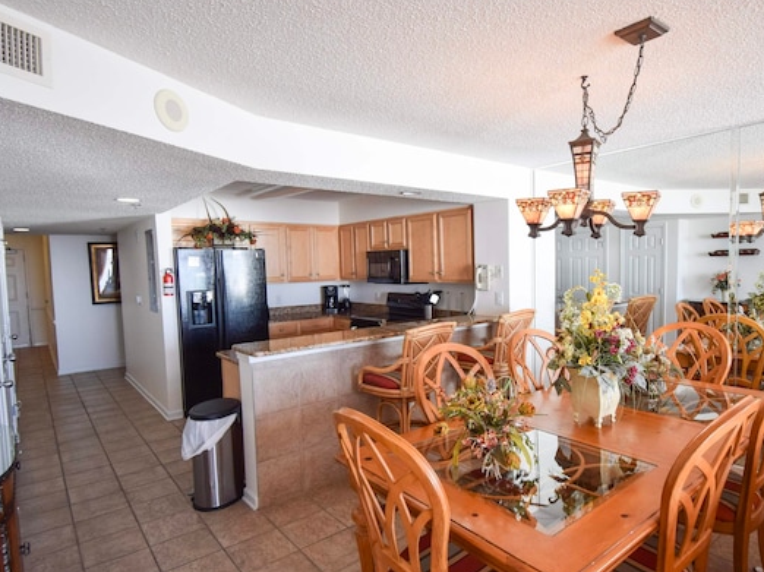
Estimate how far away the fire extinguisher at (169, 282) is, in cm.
448.2
